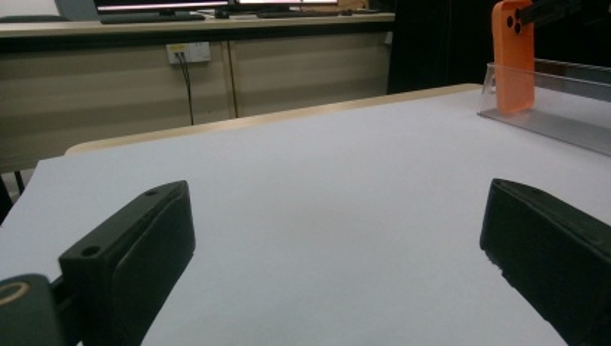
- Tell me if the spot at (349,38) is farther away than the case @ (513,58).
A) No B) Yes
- B
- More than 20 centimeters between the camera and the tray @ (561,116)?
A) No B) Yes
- B
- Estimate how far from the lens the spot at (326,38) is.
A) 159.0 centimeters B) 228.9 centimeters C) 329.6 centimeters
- A
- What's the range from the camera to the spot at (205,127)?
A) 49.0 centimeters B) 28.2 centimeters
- A
